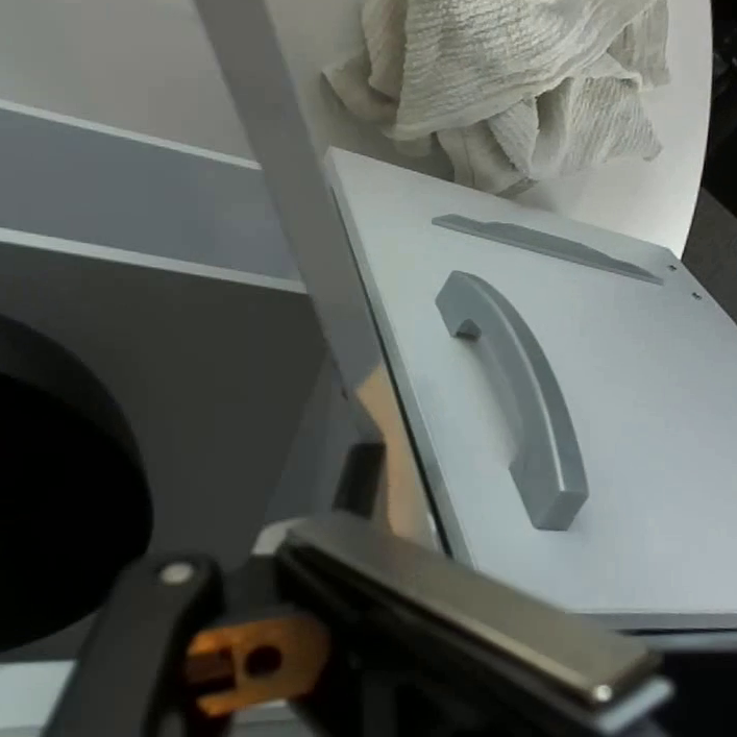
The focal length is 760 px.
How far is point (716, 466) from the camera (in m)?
0.335
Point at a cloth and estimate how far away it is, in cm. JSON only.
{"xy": [501, 71], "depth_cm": 41.5}
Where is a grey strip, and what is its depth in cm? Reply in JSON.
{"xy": [501, 232], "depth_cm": 43.2}
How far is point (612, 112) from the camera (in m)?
0.489
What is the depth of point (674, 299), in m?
0.466
